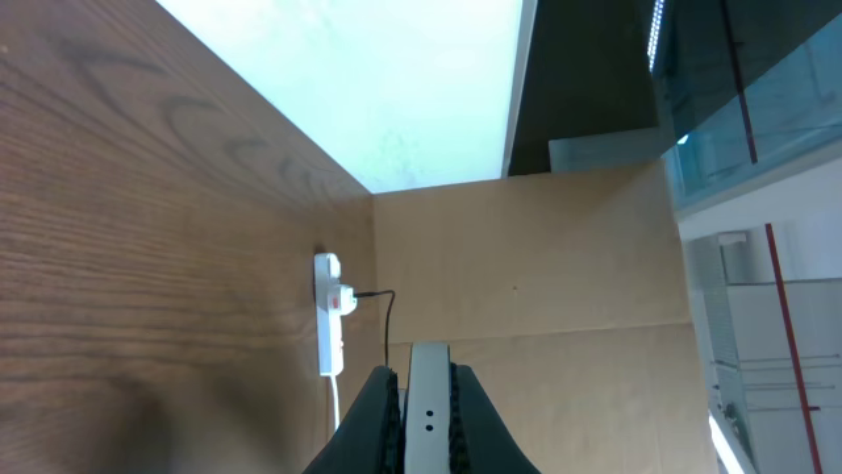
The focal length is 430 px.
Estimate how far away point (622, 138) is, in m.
1.08
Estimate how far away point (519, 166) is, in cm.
110.5
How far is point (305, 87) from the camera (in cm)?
58.3
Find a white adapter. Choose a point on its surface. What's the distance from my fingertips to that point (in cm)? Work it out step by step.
Where the fingertips would meet: pixel (420, 388), depth ~ 9.5 cm
White adapter: pixel (334, 294), depth ~ 71.2 cm
Ahead = object depth - fingertip depth = 71.2 - 9.5 = 61.7 cm
Right of the fingertips ~ -14.9 cm
Down from the fingertips ~ 6.1 cm
Distance = sqrt(ahead**2 + right**2 + down**2) = sqrt(61.7**2 + (-14.9)**2 + 6.1**2) = 63.8 cm
